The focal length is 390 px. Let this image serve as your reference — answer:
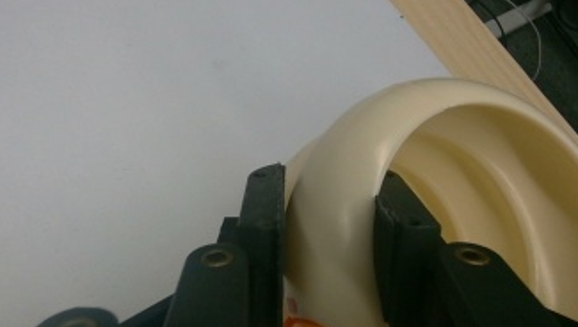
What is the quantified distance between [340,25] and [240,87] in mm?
89

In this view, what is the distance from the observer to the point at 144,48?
21.4cm

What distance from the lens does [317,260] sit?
0.09 metres

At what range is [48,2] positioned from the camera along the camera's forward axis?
0.21 metres

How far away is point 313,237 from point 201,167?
0.12m

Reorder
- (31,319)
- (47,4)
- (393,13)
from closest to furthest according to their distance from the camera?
(31,319) < (47,4) < (393,13)

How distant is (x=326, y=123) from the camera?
0.759ft

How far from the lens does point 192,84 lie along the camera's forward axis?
215mm

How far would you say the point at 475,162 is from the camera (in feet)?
0.54

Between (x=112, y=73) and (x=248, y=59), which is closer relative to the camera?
(x=112, y=73)

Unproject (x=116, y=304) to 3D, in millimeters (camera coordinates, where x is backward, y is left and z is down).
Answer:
(-166, 76, 62)

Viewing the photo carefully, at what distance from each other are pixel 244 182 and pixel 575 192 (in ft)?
0.47

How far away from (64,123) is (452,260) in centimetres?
18.6

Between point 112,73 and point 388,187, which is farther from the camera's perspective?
point 112,73

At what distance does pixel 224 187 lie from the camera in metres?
0.20

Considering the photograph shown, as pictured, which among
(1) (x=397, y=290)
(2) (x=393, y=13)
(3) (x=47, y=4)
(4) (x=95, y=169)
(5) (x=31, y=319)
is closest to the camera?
(1) (x=397, y=290)

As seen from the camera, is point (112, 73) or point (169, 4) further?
point (169, 4)

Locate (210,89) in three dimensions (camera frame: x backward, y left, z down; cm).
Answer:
(-21.7, 4.4, -4.1)

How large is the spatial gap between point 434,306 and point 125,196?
15.4cm

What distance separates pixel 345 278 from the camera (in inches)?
3.29

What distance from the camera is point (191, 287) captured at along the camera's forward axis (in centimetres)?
6.1

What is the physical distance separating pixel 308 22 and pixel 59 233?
190mm

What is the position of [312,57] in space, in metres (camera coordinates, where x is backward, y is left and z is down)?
(-0.246, -0.014, -0.067)
